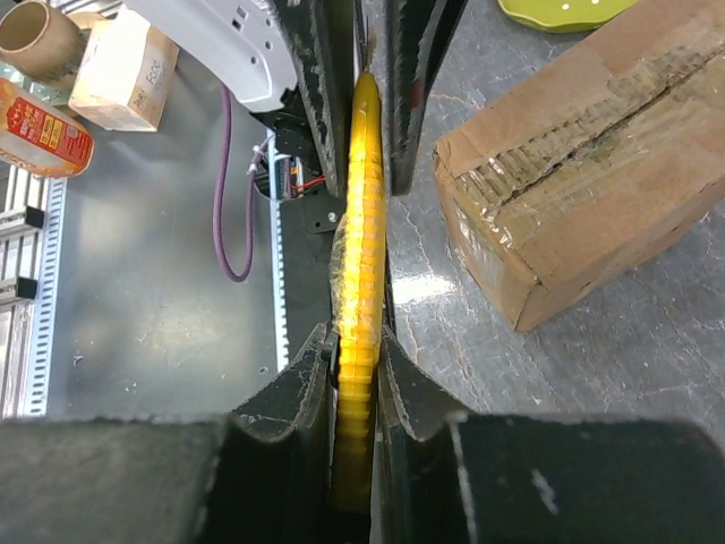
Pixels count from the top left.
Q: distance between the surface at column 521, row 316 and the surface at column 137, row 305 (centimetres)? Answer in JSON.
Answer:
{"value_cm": 47.3}
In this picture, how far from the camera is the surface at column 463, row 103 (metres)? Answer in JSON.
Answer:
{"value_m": 0.494}
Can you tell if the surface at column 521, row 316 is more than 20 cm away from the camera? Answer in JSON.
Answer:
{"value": true}
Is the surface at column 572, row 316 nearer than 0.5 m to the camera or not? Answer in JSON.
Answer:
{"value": true}
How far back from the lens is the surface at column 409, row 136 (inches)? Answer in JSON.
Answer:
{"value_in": 4.4}
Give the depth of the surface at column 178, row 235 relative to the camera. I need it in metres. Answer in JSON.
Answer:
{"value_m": 0.572}
